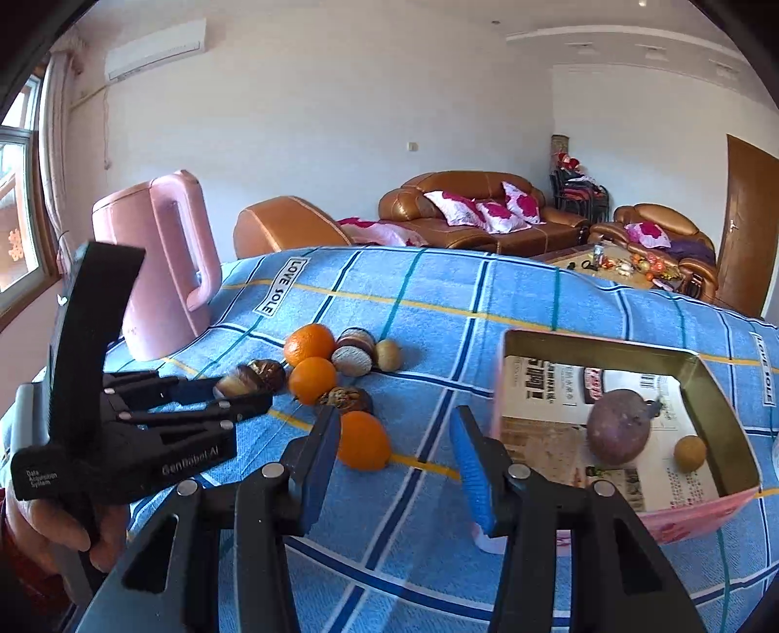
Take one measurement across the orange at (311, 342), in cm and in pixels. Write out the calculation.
Real span ~ 4.5 cm
Edges: (283, 349), (333, 337)
Span in pixels = sqrt((333 - 283)**2 + (349 - 337)**2) = 51 px
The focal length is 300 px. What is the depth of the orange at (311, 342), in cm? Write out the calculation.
Depth = focal length * real span / span in pixels = 300 * 4.5 / 51 = 26.5 cm
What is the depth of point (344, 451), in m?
0.165
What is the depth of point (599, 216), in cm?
284.6
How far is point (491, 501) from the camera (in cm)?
6.2
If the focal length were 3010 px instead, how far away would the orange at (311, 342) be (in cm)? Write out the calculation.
Depth = focal length * real span / span in pixels = 3010 * 4.5 / 51 = 265.6 cm
